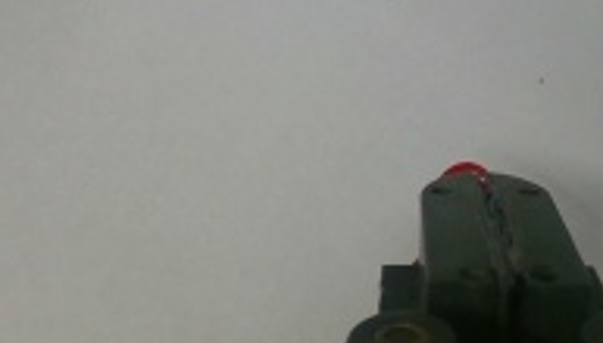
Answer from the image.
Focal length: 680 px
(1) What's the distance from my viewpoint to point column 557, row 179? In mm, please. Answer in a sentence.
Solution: Point column 557, row 179 appears at a camera distance of 120 mm.
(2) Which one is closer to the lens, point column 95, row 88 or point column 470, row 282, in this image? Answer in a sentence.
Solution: Looking at point column 95, row 88 and point column 470, row 282, the camera sits closer to point column 470, row 282.
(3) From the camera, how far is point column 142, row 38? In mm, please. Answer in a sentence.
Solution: The camera is separated from point column 142, row 38 by 184 mm.
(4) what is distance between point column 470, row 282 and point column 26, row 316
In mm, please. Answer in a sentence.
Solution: The vector from point column 470, row 282 to point column 26, row 316 has a length of 131 mm.
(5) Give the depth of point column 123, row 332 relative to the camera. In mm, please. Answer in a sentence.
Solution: Seen from the camera, point column 123, row 332 lies at a depth of 158 mm.
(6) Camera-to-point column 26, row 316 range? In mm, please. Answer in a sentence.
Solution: The depth of point column 26, row 316 is 174 mm.
